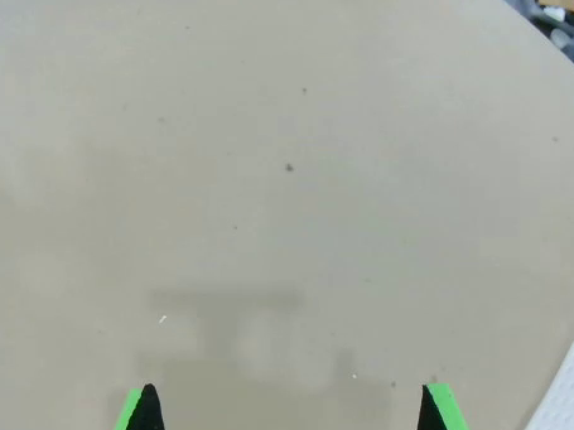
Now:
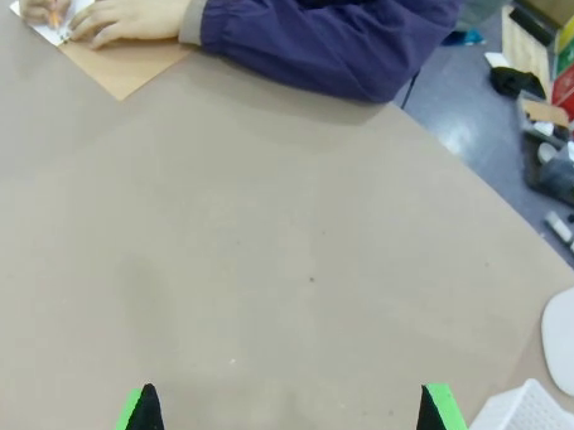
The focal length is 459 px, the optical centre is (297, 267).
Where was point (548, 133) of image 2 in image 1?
[559, 18]
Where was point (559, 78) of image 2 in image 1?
out of view
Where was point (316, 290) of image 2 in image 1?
[298, 184]
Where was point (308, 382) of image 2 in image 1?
[295, 342]
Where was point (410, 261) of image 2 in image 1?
[447, 132]
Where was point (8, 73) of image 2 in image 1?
out of view
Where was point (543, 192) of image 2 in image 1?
hidden
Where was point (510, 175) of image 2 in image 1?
hidden
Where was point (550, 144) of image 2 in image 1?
[563, 30]
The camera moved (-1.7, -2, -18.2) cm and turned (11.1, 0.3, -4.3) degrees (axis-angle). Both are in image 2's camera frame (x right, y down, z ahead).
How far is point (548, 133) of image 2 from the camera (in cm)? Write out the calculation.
Same point in image 1: (559, 18)
Lens distortion: too large to triangulate
Depth ≈ 171.0 cm
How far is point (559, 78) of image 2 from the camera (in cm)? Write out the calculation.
Same point in image 1: out of view, so can't triangulate
Depth ≈ 182.3 cm
